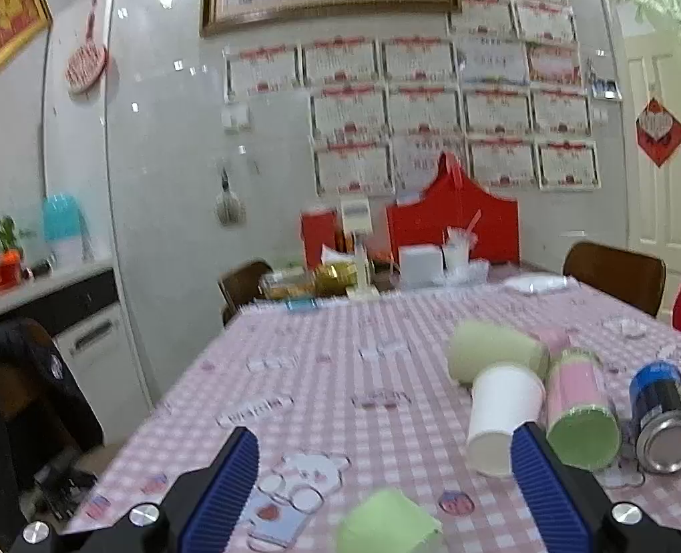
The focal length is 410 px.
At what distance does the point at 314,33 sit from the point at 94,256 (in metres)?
1.195

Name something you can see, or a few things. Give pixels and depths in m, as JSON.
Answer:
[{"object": "blue can", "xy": [666, 418], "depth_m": 0.235}, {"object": "white paper cup", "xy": [503, 418], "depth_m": 0.297}, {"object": "pale green cup", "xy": [496, 351], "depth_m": 0.427}, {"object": "small light-green cup", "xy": [390, 541], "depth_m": 0.195}]

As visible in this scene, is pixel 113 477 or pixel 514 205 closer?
pixel 113 477

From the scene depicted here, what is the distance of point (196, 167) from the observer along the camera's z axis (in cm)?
142.6

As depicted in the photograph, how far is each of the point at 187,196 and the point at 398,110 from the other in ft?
2.696

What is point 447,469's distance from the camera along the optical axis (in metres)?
0.321

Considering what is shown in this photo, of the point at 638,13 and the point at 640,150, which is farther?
the point at 640,150

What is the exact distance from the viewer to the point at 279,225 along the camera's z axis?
1456 mm

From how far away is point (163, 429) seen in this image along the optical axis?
0.436m

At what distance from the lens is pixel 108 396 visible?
4.253ft

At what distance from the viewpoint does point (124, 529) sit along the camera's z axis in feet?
0.214

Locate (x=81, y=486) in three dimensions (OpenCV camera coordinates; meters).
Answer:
(-0.564, 0.415, 0.657)

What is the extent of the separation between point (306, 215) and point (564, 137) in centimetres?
101.8

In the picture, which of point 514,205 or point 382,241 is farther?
point 382,241

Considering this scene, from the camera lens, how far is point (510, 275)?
1.032 meters

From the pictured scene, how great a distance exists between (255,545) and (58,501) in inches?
25.94

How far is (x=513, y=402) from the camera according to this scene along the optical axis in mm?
314

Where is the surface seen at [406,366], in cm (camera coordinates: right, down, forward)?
(9.1, 12.5, 55.7)
